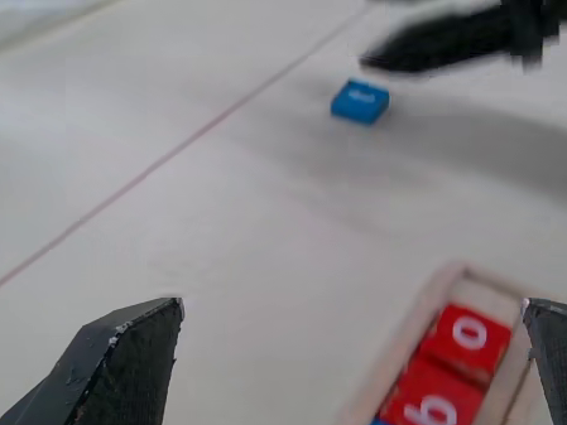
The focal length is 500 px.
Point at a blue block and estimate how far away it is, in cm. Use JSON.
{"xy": [359, 102], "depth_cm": 32.6}
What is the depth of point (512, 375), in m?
0.21
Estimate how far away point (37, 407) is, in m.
0.06
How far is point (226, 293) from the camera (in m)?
0.24
